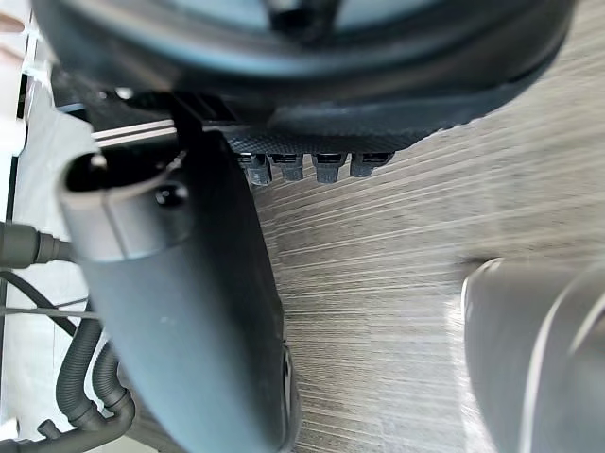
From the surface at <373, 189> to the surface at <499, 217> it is 25.1 cm.
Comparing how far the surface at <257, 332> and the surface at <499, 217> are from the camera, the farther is the surface at <499, 217>.
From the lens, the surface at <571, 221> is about 45.3 cm away.
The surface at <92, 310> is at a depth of 52.6 cm.
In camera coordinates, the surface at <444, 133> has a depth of 57.4 cm.
